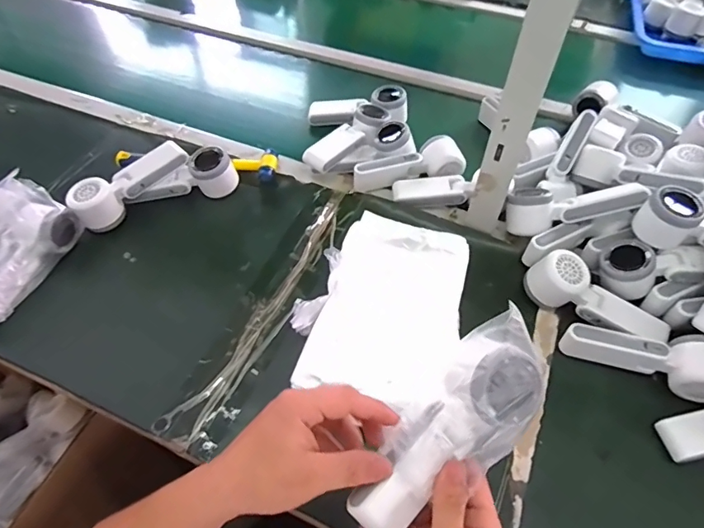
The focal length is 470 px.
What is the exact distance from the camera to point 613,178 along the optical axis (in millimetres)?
633

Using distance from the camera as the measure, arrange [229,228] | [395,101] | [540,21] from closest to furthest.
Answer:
[540,21] → [229,228] → [395,101]

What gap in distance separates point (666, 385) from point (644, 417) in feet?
0.153

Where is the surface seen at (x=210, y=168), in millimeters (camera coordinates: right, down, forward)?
(-197, -133, 652)

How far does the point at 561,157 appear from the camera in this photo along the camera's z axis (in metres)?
0.657

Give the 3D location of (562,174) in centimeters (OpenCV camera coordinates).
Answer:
(29.7, -12.6, 66.0)

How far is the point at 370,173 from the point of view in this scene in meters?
0.689

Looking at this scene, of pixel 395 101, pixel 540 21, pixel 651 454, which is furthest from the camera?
pixel 395 101

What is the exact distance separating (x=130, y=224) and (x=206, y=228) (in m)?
0.107

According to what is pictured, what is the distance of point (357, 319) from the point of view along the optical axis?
20.20 inches

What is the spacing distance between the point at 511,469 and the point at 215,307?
388 millimetres

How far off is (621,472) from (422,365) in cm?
23.5

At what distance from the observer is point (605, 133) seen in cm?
66.0

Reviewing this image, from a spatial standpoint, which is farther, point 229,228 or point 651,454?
point 229,228

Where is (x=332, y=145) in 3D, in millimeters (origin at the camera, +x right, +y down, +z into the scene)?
(-30, -182, 718)

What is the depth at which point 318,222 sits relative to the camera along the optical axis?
2.179 feet

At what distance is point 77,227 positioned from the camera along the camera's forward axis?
0.637 metres

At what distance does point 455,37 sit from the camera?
2381 mm

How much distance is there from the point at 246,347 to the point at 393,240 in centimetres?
21.5

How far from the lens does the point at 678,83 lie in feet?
3.362

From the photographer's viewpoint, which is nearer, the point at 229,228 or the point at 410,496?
the point at 410,496

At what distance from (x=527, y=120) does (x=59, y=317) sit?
598mm

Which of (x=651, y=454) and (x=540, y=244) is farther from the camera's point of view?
(x=540, y=244)
